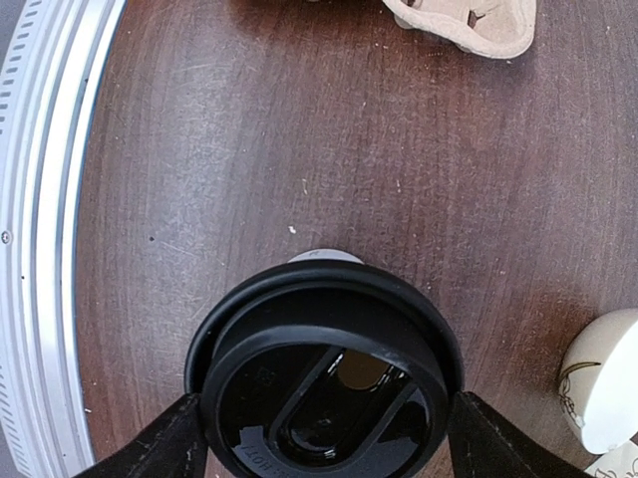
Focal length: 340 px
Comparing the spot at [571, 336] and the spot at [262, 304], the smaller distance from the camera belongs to the spot at [262, 304].
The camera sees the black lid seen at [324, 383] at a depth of 85 millimetres.
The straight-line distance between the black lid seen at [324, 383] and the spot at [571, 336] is 244 millimetres.
